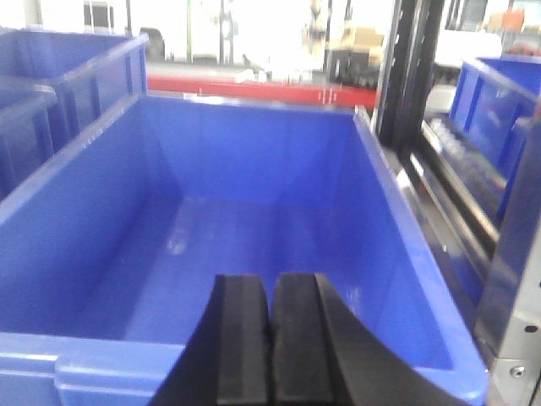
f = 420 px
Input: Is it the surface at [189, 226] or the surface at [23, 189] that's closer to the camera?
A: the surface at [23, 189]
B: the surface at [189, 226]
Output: A
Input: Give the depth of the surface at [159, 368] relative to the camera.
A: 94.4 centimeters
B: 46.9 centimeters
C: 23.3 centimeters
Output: C
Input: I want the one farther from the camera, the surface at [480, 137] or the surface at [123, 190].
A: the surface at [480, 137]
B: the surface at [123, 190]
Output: A
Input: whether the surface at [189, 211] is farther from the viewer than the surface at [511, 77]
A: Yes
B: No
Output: B
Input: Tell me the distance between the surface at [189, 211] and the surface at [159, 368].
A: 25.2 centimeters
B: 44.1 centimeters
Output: B
